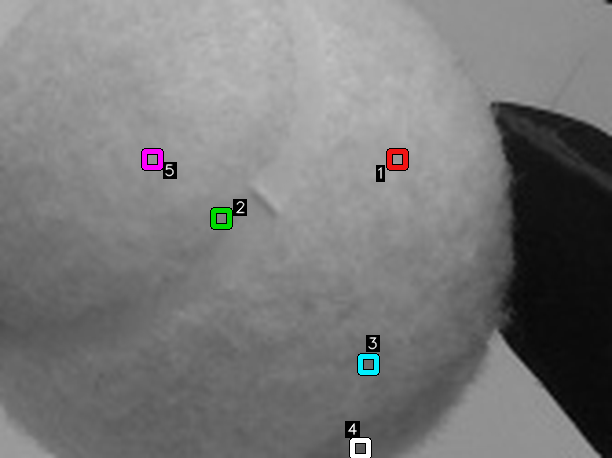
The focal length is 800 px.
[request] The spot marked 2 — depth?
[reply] 7.9 cm
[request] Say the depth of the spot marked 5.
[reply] 7.9 cm
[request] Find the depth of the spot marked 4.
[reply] 9.0 cm
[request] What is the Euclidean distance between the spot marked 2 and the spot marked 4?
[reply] 3.1 cm
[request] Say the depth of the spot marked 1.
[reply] 8.5 cm
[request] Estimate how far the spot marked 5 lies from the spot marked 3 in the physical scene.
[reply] 3.1 cm
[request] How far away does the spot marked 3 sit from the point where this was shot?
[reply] 8.4 cm
